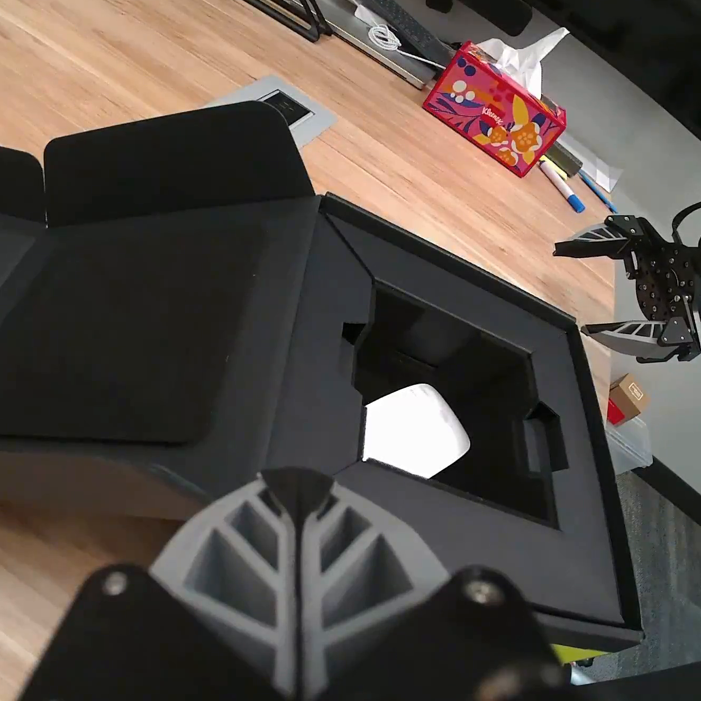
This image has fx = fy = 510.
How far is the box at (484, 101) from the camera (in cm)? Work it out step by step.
Physical span ≈ 22.3 cm
Opposite edges: (443, 72), (547, 148)
Span in the image = √((547 - 443)² + (148 - 72)²) = 129 px
Distance from the camera = focal length · physical span / span in the image = 510 · 22.3 / 129 = 88.2 cm
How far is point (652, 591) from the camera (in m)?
1.486
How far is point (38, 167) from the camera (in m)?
0.345
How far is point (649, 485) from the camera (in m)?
1.786
